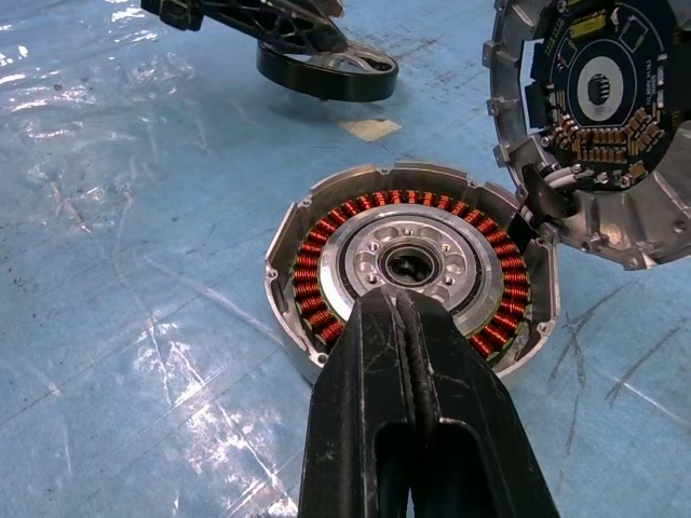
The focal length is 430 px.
- How much distance separates the camera from pixel 645,52 (inches)? Tell me briefly.
- Close to 3.7 inches.
- Which is the more distant of pixel 438,97 and pixel 301,254? Answer in a sentence.
- It would be pixel 438,97.
- In three-dimensional space, how far apart are pixel 131,389 and pixel 406,35 (inches)? Tell me briefly.
- approx 12.1 inches
- Check whether the distance from the camera to pixel 406,35 exceeds 5.2 inches. True or false?
- True
- Between pixel 131,389 and pixel 597,38, which is further from where the shot was taken? Answer in a sentence.
- Pixel 131,389 is further.
- Quick check: how far is pixel 645,52 from pixel 597,38 (inches)? Tell me briefly.
- About 0.6 inches, straight-line.
- i need the depth for pixel 593,130
Measure in inches. Tell me briefly.
- Approximately 4.5 inches.
